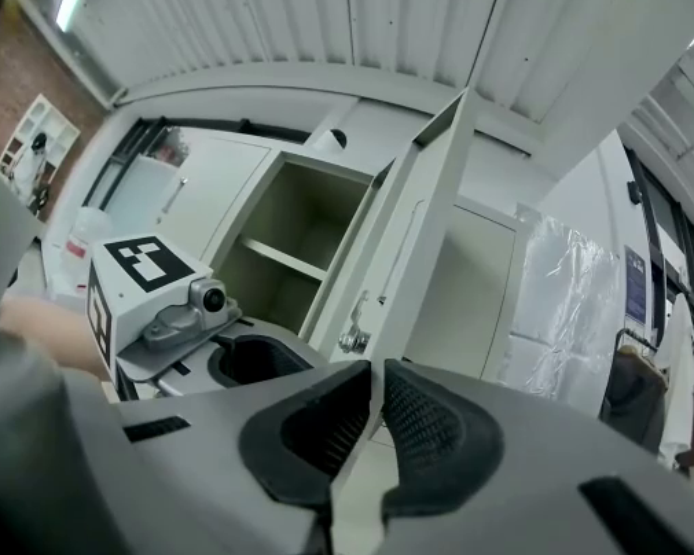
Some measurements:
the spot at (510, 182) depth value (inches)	32
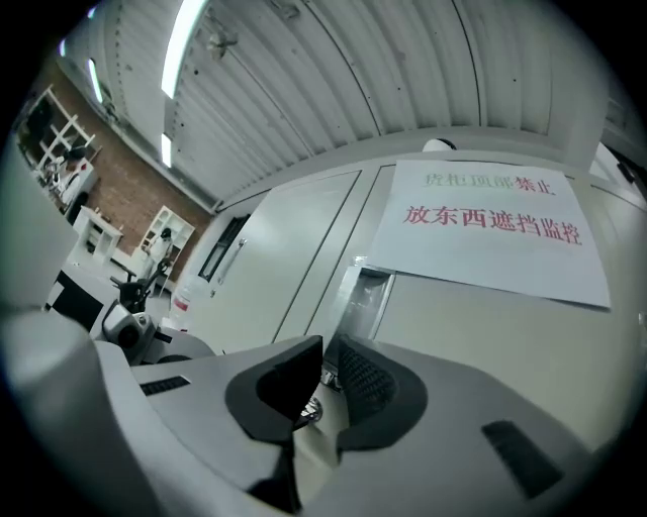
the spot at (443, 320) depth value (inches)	3
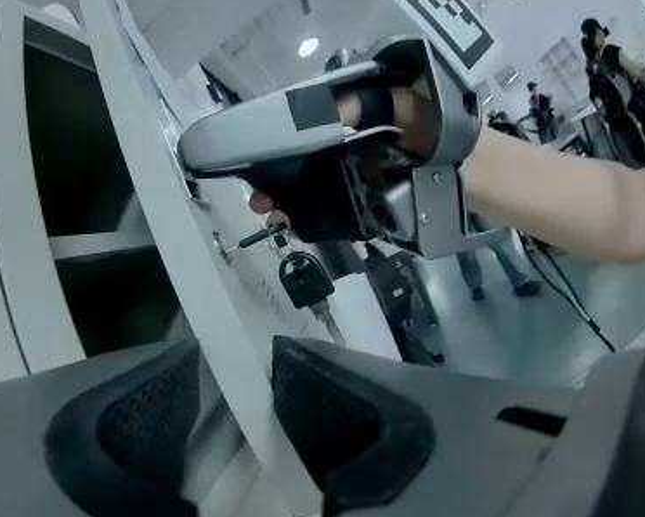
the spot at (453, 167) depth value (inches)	5
